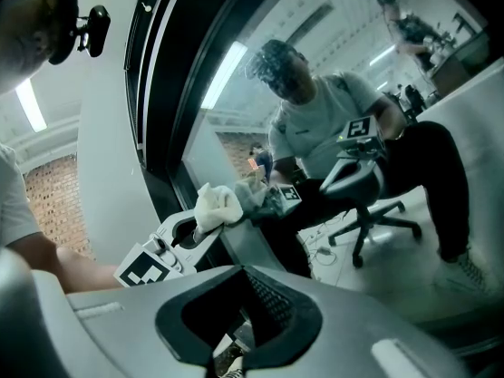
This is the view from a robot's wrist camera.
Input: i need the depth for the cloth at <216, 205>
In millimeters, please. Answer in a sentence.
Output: The cloth at <216, 205> has a depth from the camera of 223 millimeters.
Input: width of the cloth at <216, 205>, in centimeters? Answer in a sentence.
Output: A gripper closing on the cloth at <216, 205> needs an opening of about 7.8 centimeters.
